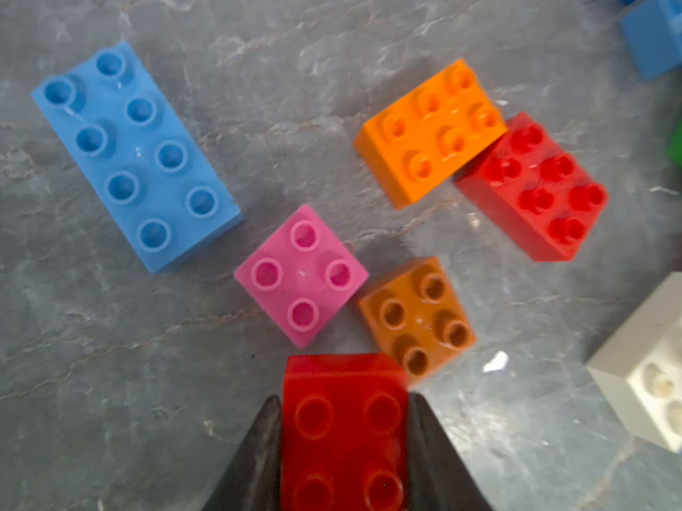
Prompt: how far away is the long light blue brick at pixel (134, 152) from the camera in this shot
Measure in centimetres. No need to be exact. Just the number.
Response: 11

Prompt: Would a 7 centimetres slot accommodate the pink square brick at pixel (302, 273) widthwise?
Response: Yes

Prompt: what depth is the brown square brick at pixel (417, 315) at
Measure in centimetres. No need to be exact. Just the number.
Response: 12

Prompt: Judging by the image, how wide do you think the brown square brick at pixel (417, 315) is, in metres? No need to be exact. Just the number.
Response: 0.03

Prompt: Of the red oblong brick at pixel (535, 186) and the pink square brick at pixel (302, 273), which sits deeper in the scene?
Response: red oblong brick

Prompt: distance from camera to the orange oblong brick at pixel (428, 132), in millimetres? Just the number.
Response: 124

